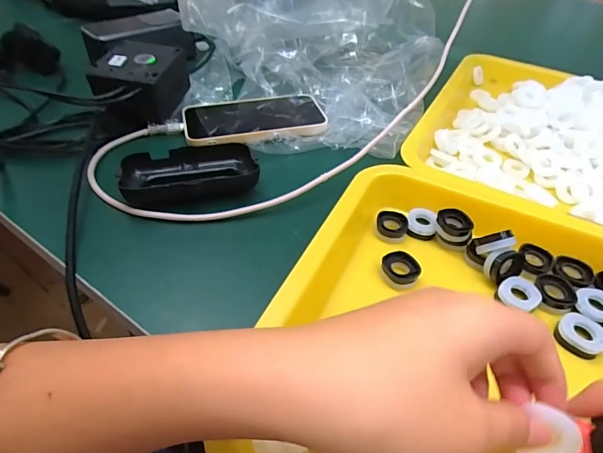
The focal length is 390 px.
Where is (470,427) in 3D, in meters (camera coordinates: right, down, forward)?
(0.054, 0.065, 0.126)

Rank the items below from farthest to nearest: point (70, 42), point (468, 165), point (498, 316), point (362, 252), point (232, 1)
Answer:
point (70, 42) > point (232, 1) > point (468, 165) > point (362, 252) > point (498, 316)

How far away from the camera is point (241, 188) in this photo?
337mm

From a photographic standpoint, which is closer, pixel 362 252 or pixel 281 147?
pixel 362 252

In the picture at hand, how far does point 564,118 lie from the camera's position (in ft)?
1.302

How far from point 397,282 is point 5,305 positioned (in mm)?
914

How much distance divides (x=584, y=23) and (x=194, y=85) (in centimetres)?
108.7

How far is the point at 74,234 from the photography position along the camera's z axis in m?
0.277

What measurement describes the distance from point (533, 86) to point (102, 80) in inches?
18.03

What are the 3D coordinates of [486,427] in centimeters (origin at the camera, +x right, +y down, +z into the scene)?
(6.1, 6.6, 12.9)

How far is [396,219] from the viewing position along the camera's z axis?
31.3 centimetres

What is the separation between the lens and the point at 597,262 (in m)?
0.281

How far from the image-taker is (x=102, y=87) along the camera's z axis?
0.368 metres

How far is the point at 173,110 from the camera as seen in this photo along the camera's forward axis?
1.336 ft

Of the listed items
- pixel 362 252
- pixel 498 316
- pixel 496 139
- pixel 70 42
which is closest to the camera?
pixel 498 316

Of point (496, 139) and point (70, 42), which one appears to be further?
point (70, 42)

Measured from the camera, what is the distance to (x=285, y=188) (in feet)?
1.276

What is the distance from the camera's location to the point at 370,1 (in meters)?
0.484

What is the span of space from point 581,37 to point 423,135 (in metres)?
0.981

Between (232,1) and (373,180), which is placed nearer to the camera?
(373,180)

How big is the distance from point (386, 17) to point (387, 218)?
0.294m

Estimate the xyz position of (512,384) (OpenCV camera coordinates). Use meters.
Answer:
(0.095, 0.071, 0.176)

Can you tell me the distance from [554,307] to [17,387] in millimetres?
295
